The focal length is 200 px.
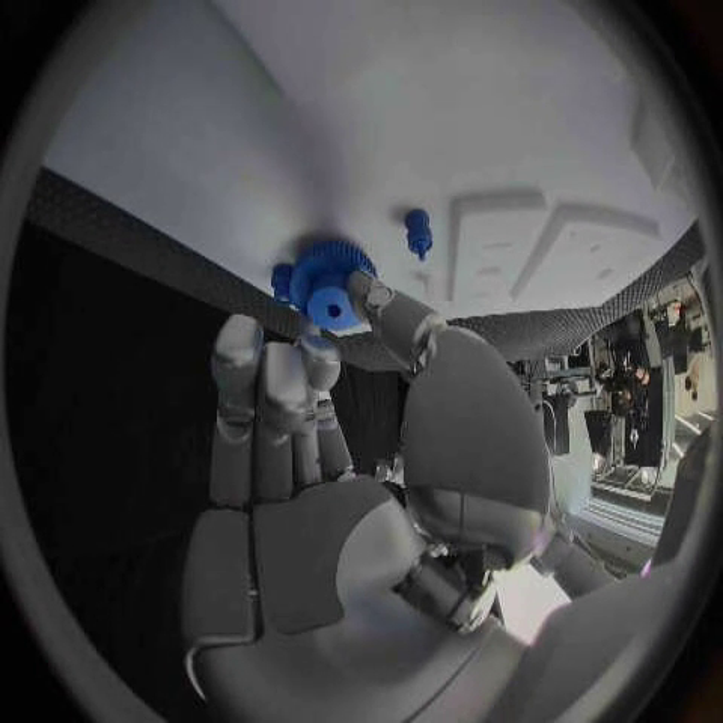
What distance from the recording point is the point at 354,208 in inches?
3.83

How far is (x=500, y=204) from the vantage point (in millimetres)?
76

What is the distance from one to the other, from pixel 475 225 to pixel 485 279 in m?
0.065

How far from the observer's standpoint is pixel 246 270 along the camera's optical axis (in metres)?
0.145

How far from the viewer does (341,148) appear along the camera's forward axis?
66mm

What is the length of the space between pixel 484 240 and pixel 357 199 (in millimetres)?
77

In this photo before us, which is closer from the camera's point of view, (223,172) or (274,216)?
(223,172)

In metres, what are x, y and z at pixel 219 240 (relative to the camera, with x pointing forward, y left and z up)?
(0.109, 0.091, 0.065)

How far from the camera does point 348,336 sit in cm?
33.8

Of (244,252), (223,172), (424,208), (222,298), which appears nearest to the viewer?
(223,172)

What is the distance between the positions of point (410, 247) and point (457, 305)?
0.408ft

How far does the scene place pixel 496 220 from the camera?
0.084 m

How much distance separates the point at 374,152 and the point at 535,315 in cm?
28.1

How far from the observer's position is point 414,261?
13.9 centimetres

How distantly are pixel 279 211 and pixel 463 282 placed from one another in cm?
14.0

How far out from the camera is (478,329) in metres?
0.281

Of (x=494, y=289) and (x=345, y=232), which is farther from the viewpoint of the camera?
(x=494, y=289)

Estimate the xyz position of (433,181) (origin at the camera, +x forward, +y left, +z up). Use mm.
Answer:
(78, -37, 69)

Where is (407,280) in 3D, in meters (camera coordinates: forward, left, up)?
(0.164, -0.044, 0.055)

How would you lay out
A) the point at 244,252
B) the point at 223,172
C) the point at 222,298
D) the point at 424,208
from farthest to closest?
1. the point at 222,298
2. the point at 244,252
3. the point at 424,208
4. the point at 223,172

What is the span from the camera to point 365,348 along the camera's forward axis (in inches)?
16.32

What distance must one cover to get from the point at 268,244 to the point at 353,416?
146.4 cm

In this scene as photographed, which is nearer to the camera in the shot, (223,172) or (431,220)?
(223,172)
